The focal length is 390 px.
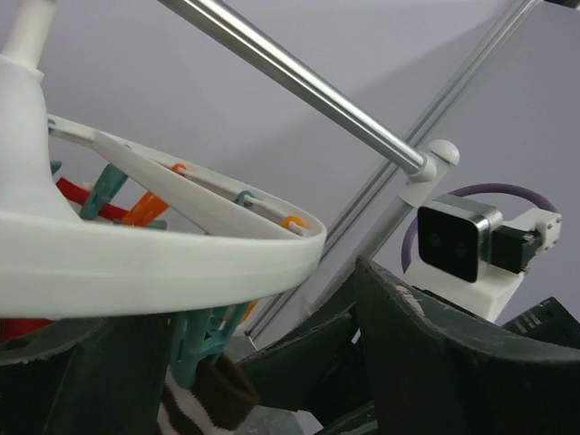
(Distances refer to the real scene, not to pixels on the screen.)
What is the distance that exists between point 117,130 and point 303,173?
0.345 meters

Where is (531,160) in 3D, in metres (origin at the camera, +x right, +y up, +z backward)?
(0.418, 0.098, -0.694)

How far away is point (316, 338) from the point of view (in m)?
0.214

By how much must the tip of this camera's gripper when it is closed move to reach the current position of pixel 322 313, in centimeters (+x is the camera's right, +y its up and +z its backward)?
(2.8, -3.7, -8.1)

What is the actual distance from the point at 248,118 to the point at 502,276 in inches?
18.60

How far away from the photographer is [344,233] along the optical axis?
887mm

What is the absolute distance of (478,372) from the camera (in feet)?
0.205

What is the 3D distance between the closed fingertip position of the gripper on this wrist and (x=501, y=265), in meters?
0.147

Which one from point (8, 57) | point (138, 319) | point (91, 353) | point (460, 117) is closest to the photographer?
point (91, 353)

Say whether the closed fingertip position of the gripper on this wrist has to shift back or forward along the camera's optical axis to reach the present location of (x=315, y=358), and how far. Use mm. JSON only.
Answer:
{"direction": "forward", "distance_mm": 69}

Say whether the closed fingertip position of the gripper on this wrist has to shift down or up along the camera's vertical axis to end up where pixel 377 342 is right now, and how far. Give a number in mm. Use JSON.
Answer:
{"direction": "down", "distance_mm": 18}

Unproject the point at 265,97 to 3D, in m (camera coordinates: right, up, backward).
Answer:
(-0.040, 0.187, -0.611)

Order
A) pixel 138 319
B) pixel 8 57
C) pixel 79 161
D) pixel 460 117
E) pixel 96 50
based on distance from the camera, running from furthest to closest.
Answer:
1. pixel 460 117
2. pixel 79 161
3. pixel 96 50
4. pixel 8 57
5. pixel 138 319

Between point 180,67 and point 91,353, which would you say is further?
point 180,67

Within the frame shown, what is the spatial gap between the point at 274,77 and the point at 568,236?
0.601 m

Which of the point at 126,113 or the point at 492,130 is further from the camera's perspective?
the point at 492,130

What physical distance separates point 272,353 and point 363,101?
1.960 feet

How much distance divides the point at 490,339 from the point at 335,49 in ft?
2.017

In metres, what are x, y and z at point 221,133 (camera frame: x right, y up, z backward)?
(-0.107, 0.131, -0.607)

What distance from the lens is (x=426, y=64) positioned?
0.732 metres

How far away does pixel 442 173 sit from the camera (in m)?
0.354

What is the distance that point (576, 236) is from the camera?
0.627 metres

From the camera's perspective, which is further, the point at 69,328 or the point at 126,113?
the point at 126,113

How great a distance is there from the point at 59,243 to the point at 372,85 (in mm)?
694

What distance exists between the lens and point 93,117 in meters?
0.491

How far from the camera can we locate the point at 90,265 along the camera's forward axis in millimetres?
77

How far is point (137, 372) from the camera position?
0.322ft
